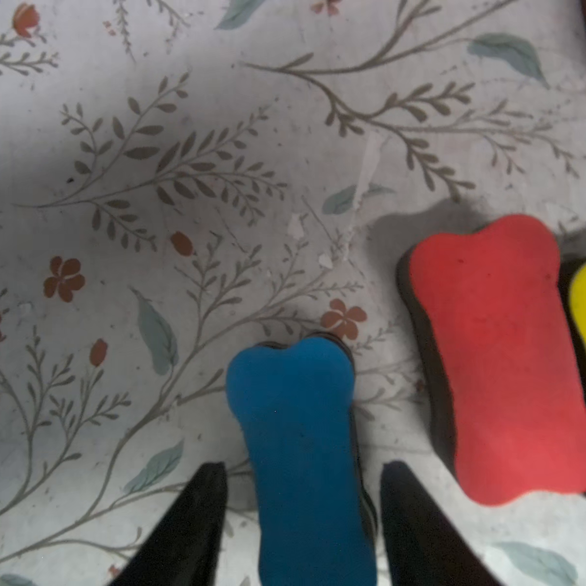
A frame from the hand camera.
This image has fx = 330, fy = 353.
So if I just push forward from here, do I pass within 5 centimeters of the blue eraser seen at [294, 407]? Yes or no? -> yes
